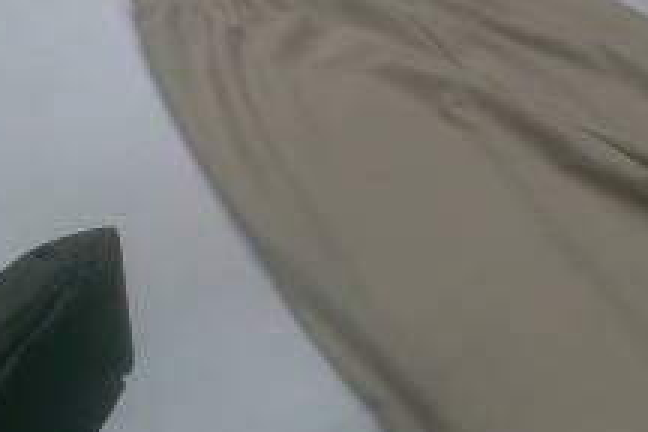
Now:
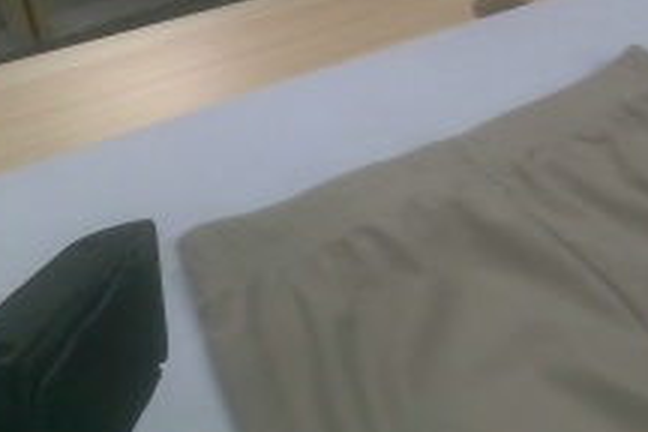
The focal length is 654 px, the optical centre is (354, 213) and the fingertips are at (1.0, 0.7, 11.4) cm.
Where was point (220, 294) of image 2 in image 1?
[151, 3]
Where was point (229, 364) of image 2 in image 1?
[152, 39]
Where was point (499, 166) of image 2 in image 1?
out of view
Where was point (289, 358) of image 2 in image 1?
[192, 37]
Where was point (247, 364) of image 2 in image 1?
[164, 38]
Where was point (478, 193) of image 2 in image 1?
out of view
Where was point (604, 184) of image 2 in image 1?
out of view
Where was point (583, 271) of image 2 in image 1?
[411, 26]
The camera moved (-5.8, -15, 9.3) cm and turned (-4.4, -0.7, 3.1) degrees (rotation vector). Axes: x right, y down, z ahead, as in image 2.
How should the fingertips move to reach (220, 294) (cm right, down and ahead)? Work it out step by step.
Match in image 1: (151, 3)
Lens distortion: small
Corrected for the turn = (151, 3) rotated by (4.4, 0.7, -3.1) degrees = (142, -41)
Shift in y = -41 − 294 = -335 px
Pixels from centre = -41 − 213 = -254 px
Depth = (focal length × move down − pixels from centre × move ahead) ÷ shift = (654 × (-15) − (-254) × 9.3) ÷ (-335) = (-9810 − (-2362.2)) ÷ (-335) = -7447.8 ÷ (-335) = 22.2 cm
Right of the camera = (x − centre x) × depth ÷ focal length = (220 − 354) × 22.2 ÷ 654 = -4.5 cm
Down from the camera = (y − centre y) × depth ÷ focal length = (294 − 213) × 22.2 ÷ 654 = 2.7 cm
Offset = (right, down, depth) − fingertips = (-4.5, 2.7, 22.2) − (1.0, 0.7, 11.4) = (-5.5, 2.0, 10.8) cm
Between the fingers? no
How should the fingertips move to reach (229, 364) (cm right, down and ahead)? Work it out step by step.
Match in image 1: (152, 39)
Lens distortion: small
Corrected for the turn = (152, 39) rotated by (4.4, 0.7, -3.1) degrees = (146, -4)
Shift in y = -4 − 364 = -368 px
Pixels from centre = -4 − 213 = -217 px
Depth = (focal length × move down − pixels from centre × move ahead) ÷ shift = (654 × (-15) − (-217) × 9.3) ÷ (-368) = (-9810 − (-2018.1)) ÷ (-368) = -7791.9 ÷ (-368) = 21.2 cm
Right of the camera = (x − centre x) × depth ÷ focal length = (229 − 354) × 21.2 ÷ 654 = -4.1 cm
Down from the camera = (y − centre y) × depth ÷ focal length = (364 − 213) × 21.2 ÷ 654 = 4.9 cm
Offset = (right, down, depth) − fingertips = (-4.1, 4.9, 21.2) − (1.0, 0.7, 11.4) = (-5.1, 4.2, 9.8) cm
Between the fingers? no
